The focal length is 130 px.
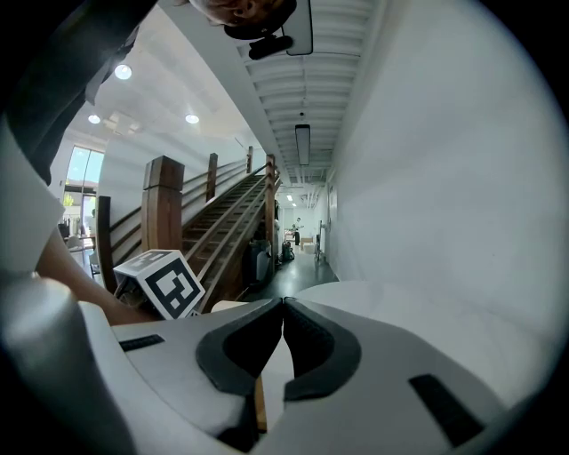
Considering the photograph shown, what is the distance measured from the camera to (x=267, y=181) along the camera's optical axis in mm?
2526

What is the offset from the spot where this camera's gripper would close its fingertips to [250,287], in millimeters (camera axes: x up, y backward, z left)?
(-783, -1755, 525)

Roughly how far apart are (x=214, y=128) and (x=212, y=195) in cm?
176.5

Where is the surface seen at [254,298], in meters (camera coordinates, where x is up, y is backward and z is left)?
(-0.902, -1.663, 0.423)

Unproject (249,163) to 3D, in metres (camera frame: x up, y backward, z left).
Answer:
(2.204, -3.928, 1.180)

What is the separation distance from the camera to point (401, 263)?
0.671 metres

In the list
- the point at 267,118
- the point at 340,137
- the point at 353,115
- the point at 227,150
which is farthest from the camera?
the point at 227,150

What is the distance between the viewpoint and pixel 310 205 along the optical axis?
3944 mm

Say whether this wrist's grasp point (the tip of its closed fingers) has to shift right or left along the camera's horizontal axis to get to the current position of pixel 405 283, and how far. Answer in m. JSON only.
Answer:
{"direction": "right", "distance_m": 0.717}

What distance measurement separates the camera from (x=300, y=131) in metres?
1.789

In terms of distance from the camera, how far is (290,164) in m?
3.573

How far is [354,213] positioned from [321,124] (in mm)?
1781

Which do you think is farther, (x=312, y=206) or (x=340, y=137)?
(x=312, y=206)

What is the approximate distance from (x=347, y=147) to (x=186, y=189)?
297.1 centimetres

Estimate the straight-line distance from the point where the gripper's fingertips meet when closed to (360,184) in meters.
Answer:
1.653

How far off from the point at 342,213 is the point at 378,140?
55.66 inches

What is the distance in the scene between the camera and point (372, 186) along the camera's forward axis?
1.073 metres

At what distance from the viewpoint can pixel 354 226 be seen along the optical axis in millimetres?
1626

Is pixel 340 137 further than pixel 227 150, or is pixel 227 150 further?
pixel 227 150

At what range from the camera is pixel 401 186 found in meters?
0.668

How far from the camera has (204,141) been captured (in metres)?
2.481

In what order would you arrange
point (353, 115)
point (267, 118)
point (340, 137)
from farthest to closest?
point (340, 137) → point (267, 118) → point (353, 115)

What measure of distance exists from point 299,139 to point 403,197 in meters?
2.027

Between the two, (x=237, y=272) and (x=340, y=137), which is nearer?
(x=237, y=272)

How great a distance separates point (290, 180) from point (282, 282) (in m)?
2.844

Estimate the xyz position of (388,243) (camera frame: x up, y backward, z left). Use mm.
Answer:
(-85, -834, -755)

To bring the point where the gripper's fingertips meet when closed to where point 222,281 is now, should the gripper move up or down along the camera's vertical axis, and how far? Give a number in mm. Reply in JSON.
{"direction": "down", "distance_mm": 470}
